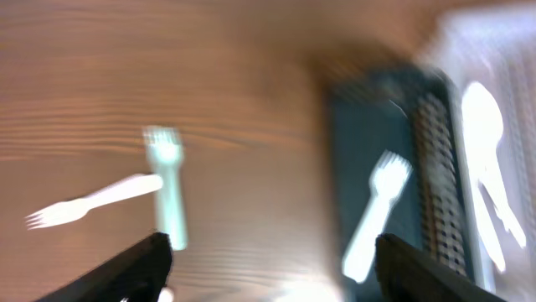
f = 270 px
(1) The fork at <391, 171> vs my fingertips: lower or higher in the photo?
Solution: higher
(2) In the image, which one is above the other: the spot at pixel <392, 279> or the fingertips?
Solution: the fingertips
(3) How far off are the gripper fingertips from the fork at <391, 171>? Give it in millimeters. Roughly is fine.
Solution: 295 mm
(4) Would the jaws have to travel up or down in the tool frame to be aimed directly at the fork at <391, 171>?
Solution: down
